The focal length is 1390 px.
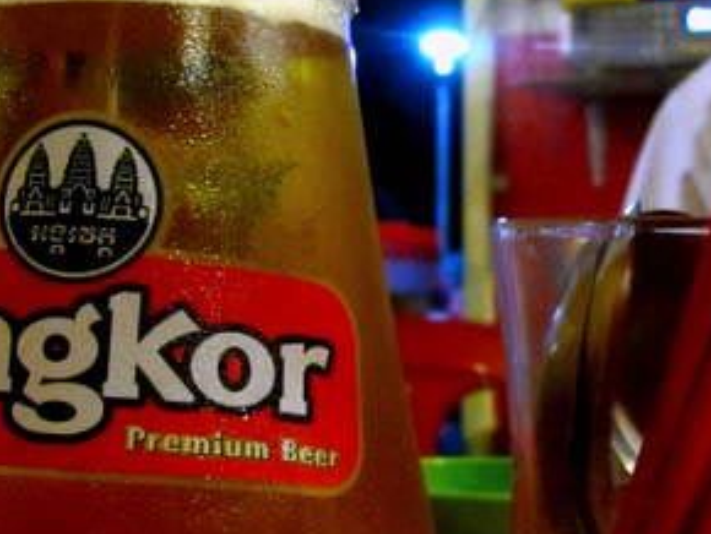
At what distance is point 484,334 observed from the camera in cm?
152

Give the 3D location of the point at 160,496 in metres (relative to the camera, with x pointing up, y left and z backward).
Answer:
(-0.05, 0.04, -0.29)

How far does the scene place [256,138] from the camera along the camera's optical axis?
1.05ft

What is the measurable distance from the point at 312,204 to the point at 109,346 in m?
0.06

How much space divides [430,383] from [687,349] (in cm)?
118

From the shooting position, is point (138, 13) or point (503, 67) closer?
point (138, 13)

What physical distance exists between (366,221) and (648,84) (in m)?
2.55

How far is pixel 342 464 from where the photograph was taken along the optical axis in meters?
0.32

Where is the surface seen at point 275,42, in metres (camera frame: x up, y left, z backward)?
(0.05, 0.02, -0.33)

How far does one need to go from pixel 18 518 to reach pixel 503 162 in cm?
281

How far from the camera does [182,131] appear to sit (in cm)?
31

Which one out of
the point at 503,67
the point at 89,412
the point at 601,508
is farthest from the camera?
the point at 503,67

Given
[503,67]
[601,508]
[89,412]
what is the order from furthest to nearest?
[503,67], [601,508], [89,412]

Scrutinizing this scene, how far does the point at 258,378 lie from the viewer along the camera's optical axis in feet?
1.01

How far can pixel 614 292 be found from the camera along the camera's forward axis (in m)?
0.34

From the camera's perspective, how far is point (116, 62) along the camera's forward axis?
31 cm

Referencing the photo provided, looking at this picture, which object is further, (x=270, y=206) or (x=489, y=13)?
(x=489, y=13)

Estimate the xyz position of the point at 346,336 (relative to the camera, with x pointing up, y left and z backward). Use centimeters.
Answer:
(-2, 0, -33)

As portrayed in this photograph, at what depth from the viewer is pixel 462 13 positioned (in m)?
3.09

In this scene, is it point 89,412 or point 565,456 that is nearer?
point 89,412

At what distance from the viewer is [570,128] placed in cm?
300

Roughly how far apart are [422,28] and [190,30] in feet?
10.4

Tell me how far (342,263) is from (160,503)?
0.25 ft
